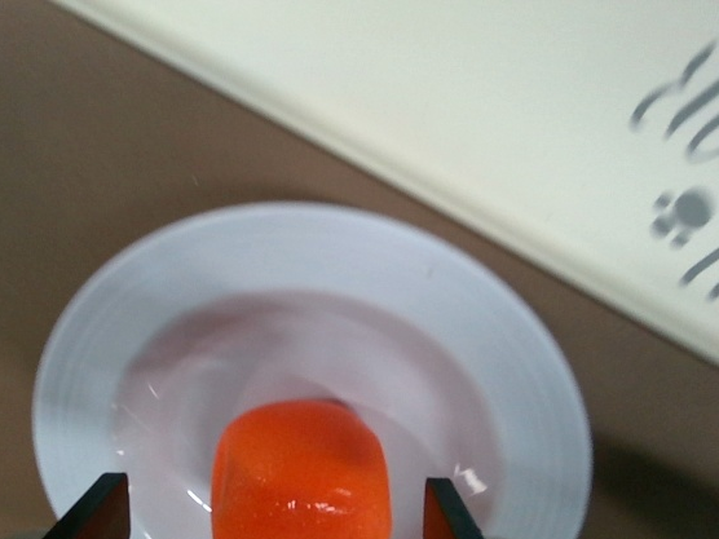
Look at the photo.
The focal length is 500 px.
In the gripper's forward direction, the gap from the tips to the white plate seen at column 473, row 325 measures 0.8 in.
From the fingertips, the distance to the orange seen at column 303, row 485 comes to 0.4 in.
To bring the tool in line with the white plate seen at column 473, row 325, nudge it right.
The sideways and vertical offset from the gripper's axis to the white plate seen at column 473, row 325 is 2.7 in to the right and 2.3 in up.
